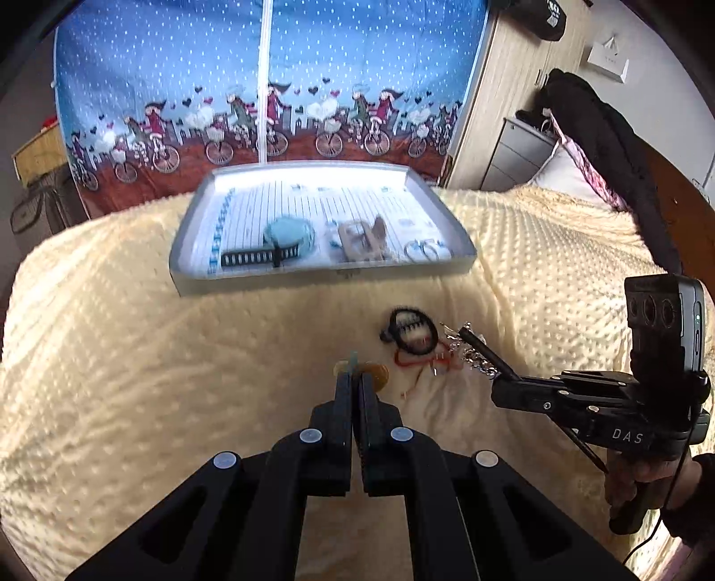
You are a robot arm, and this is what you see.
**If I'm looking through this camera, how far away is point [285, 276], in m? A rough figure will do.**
0.26 m.

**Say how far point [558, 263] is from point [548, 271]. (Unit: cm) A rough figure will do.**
4 cm.

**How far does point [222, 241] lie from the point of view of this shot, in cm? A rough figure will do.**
30 cm.

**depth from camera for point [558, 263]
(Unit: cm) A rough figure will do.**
36 cm.

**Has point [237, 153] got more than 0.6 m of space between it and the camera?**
Yep.

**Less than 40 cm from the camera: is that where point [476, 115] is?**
Nope.

